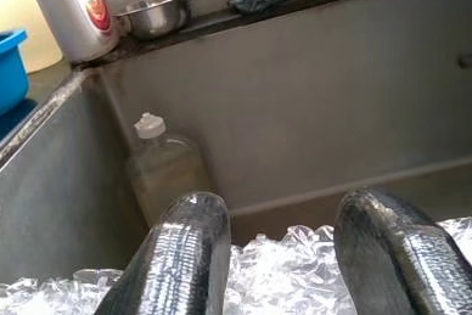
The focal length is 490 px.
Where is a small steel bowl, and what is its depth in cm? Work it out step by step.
Position in the image: (153, 17)
Opposite edges: (129, 26), (188, 5)
Apparent size = √((188 − 129)² + (26 − 5)²) = 63 px
Real size ≈ 6.6 cm
Distance = focal length × real size / apparent size = 490 × 6.6 / 63 = 51.3 cm
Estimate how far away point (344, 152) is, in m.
0.563
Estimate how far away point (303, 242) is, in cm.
11.8
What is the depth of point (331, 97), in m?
0.534
